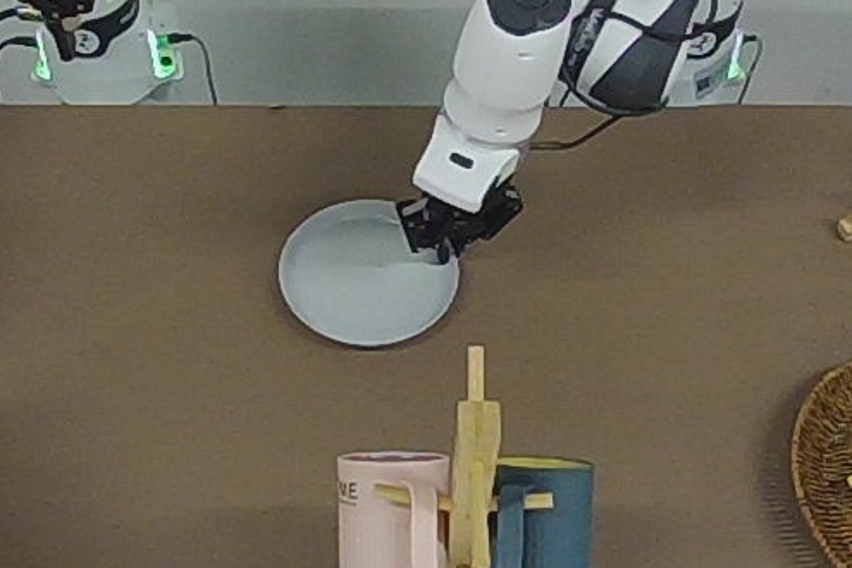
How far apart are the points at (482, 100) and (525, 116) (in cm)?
4.4
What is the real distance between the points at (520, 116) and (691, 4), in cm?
17.0
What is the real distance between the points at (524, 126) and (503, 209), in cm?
16.8
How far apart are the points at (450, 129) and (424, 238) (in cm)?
16.0
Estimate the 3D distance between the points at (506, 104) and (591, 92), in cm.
9.7
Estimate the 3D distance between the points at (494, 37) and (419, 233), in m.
0.26
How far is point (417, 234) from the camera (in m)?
1.05
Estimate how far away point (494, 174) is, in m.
0.92
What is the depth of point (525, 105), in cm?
88.0
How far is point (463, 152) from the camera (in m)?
0.92
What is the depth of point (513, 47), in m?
0.83
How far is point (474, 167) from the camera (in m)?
0.92
